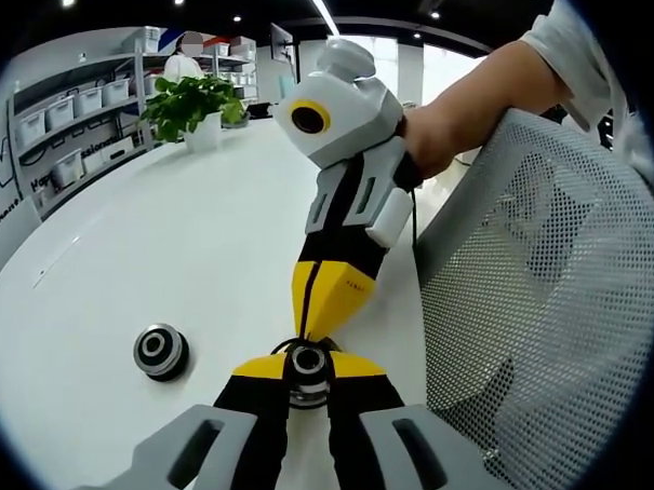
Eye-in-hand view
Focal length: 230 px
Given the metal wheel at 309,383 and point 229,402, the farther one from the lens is the metal wheel at 309,383.
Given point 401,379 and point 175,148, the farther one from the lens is point 175,148.
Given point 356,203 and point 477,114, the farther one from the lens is point 477,114.
